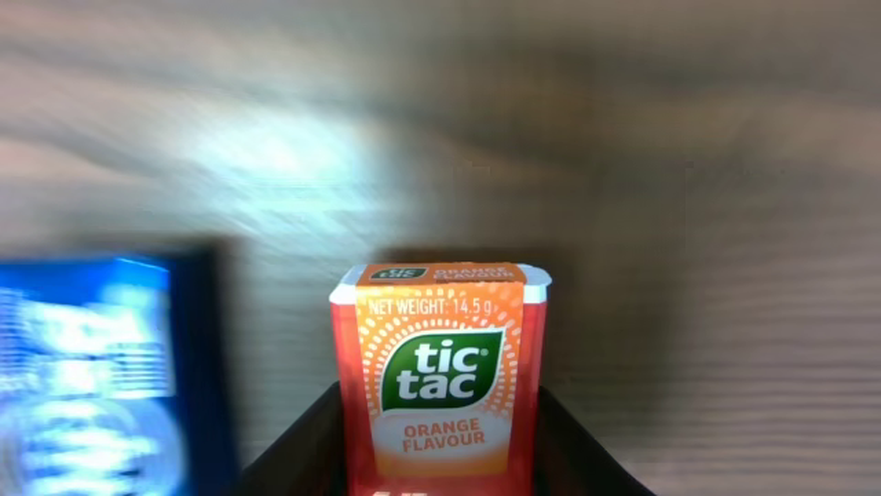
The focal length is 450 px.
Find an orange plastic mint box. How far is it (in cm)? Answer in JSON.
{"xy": [438, 323], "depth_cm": 7.5}
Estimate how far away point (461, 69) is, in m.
0.10
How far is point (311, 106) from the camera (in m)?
0.10
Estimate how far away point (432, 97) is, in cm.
9.8
